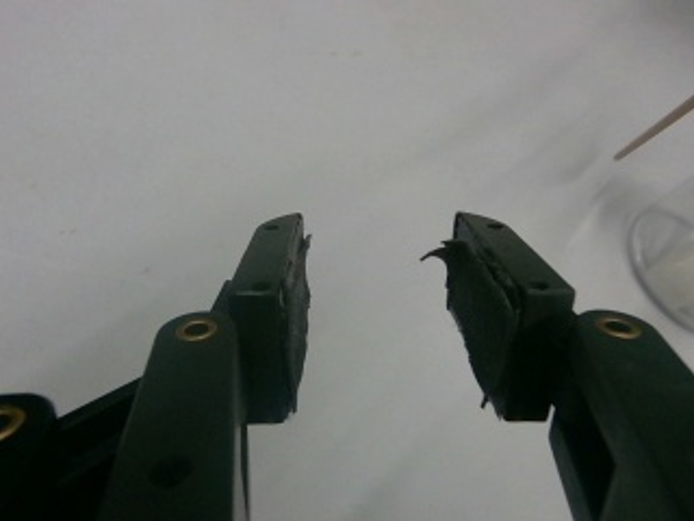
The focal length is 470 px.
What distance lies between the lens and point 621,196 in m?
0.271

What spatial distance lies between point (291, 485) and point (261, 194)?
11.7cm

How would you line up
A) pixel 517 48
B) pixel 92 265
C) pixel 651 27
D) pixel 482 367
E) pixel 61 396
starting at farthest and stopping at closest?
pixel 651 27
pixel 517 48
pixel 92 265
pixel 61 396
pixel 482 367

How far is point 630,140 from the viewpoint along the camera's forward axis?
0.981 feet

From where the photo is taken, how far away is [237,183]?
205 mm

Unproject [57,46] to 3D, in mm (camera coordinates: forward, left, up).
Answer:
(215, 133, 98)

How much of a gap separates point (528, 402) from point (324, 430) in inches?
3.96

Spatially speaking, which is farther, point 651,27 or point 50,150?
point 651,27

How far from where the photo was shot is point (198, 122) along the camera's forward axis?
21.5cm

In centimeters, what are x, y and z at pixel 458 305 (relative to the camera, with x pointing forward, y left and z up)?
(10.3, -2.4, -1.0)

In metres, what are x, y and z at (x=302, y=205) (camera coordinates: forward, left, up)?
(0.209, 0.020, 0.024)

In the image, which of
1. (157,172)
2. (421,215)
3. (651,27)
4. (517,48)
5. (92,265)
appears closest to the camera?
(92,265)

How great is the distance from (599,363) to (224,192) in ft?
0.548

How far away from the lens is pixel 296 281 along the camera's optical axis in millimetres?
91

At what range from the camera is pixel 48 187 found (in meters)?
0.182

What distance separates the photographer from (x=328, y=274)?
19.6cm

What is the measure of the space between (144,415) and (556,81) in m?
0.327

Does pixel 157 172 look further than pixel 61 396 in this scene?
Yes

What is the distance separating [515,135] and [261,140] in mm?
147

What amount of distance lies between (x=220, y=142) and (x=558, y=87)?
223 millimetres

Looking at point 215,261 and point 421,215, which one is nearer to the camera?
point 215,261

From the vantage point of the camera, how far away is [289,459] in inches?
6.26

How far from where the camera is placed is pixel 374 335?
189 millimetres
